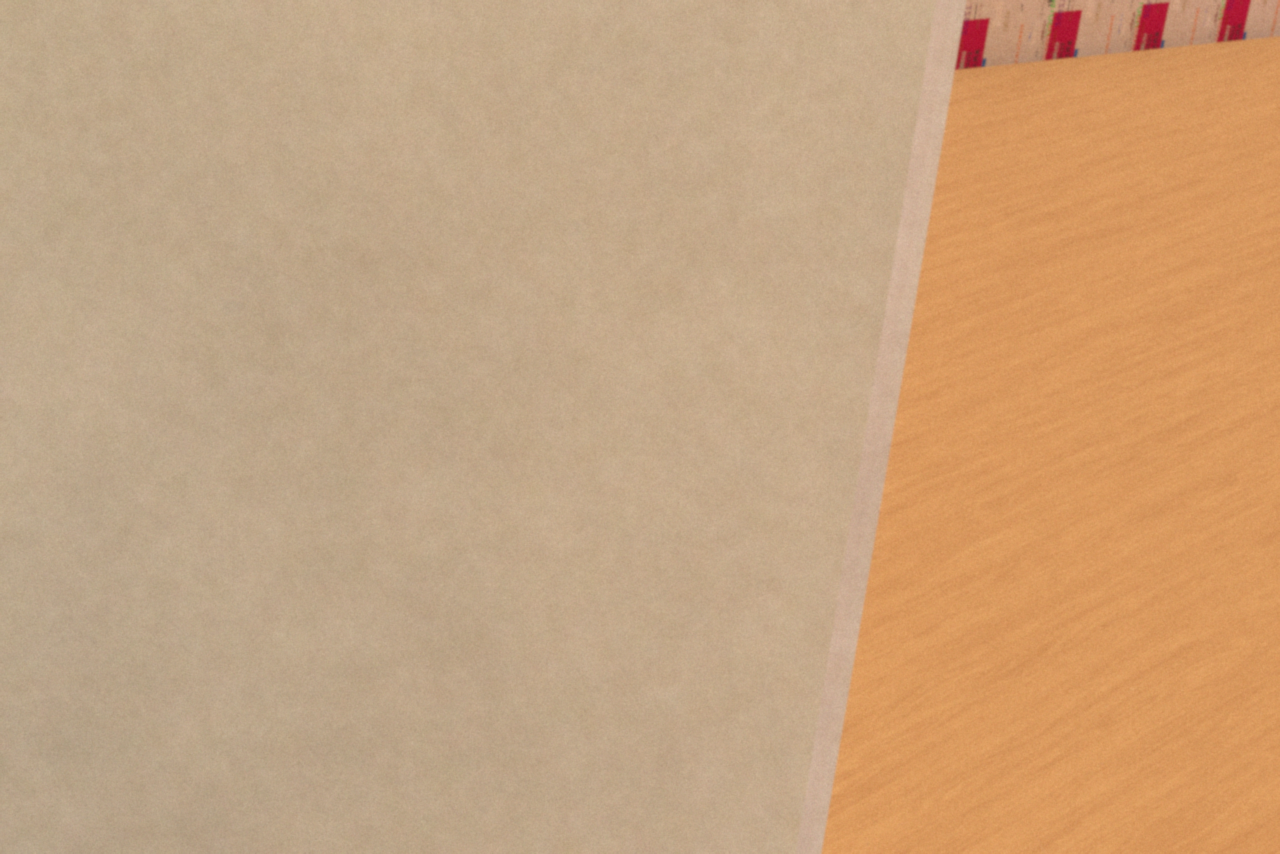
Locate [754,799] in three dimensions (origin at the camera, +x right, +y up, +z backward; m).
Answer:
(0.014, -0.045, -0.289)

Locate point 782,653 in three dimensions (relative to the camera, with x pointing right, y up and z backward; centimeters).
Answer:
(1.7, -2.7, -28.0)

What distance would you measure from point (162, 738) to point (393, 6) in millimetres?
97

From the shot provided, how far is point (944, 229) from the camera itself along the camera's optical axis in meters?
3.037

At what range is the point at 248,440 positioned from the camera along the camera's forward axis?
271 millimetres

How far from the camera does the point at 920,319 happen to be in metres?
2.748

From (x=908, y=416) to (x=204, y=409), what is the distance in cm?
225.1

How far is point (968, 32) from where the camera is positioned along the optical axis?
3.696 metres

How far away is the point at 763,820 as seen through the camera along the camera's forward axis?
290 millimetres

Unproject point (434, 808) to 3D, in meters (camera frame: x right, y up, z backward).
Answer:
(-0.025, -0.047, -0.291)

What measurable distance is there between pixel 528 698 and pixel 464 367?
44 millimetres

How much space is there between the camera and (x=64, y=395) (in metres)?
0.269

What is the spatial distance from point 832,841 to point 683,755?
1522 mm

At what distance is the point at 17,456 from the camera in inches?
10.74

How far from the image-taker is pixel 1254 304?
2.912 metres

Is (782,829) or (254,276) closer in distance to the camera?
(254,276)

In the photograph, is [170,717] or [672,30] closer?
[672,30]

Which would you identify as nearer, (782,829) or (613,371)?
(613,371)

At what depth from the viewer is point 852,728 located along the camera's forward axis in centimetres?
192.5

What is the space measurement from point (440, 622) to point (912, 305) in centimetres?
6.7
